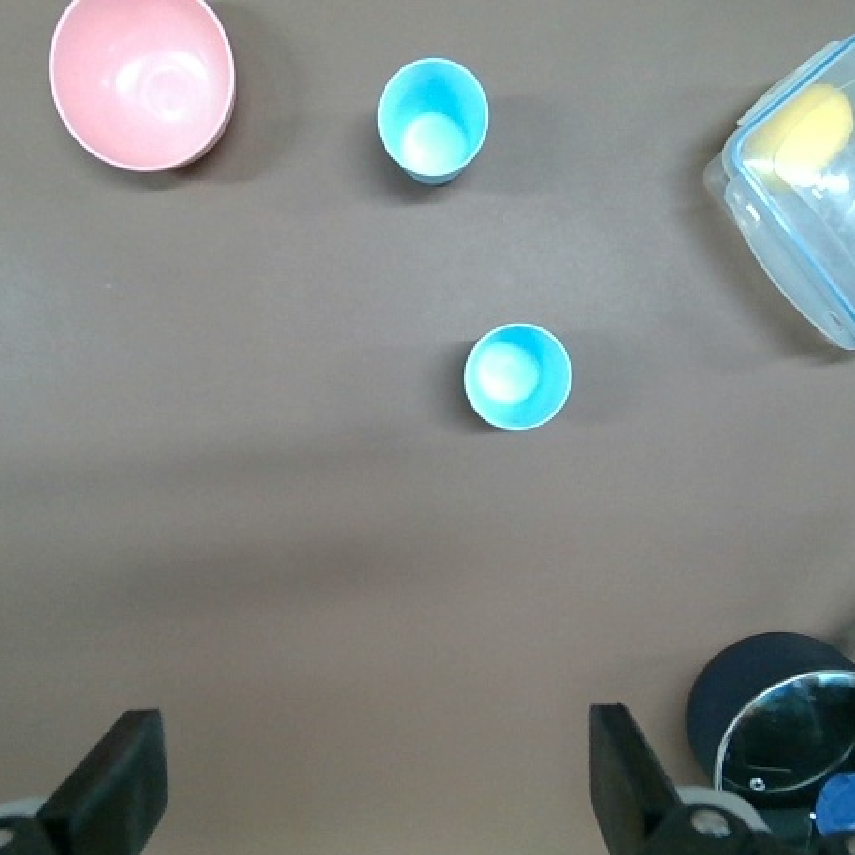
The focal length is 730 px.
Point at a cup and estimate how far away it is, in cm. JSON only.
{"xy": [433, 107], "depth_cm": 55.8}
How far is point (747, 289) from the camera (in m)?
0.589
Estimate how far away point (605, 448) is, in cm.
61.2
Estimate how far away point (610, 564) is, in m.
0.627
